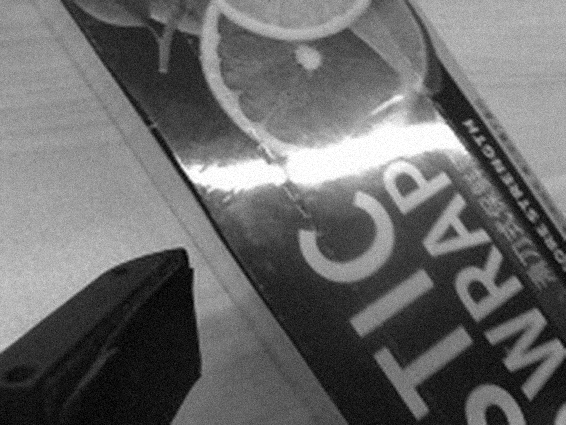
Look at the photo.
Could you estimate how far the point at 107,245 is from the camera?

5.3 inches

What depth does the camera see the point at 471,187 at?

3.4 inches

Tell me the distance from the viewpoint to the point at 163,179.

5.5 inches

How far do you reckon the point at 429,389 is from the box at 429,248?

0.8 inches

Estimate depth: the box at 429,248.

3.4 inches

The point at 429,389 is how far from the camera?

3.2 inches

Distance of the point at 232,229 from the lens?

3.3 inches

